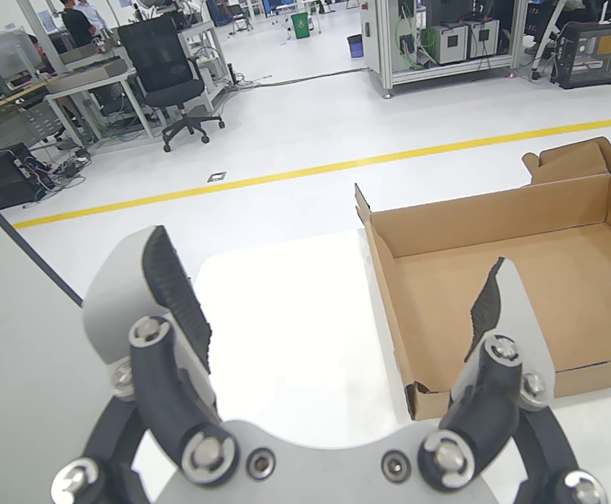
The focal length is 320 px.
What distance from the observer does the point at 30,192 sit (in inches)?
114.61

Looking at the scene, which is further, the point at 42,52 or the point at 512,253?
the point at 42,52

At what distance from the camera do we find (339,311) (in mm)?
387

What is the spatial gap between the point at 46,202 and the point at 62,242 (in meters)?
0.93

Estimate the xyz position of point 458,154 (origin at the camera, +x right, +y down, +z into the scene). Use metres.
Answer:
(0.970, -0.622, 1.935)

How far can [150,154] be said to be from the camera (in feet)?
9.98

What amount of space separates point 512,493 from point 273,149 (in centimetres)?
257.5

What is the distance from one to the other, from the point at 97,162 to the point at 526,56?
4.39 meters

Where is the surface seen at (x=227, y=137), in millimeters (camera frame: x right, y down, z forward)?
(-715, -1056, 2946)

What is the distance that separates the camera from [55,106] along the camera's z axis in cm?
334.4

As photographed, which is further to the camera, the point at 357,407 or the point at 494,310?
the point at 357,407

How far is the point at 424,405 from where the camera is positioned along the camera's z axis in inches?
9.42

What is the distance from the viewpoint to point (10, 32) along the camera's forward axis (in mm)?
3223

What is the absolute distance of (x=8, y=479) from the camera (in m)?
0.36

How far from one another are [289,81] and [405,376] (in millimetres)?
4196

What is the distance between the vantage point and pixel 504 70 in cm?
287.4

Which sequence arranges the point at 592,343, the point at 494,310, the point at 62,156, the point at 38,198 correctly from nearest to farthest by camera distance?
the point at 494,310
the point at 592,343
the point at 38,198
the point at 62,156

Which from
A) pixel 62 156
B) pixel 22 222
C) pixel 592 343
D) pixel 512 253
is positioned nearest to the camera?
pixel 592 343

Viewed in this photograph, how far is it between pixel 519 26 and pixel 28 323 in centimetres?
368.0

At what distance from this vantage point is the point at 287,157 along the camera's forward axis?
2397mm

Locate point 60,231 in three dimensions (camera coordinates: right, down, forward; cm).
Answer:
(-176.0, -14.8, 233.1)

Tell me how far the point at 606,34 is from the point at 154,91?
12.740 ft

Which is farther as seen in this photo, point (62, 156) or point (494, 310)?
point (62, 156)
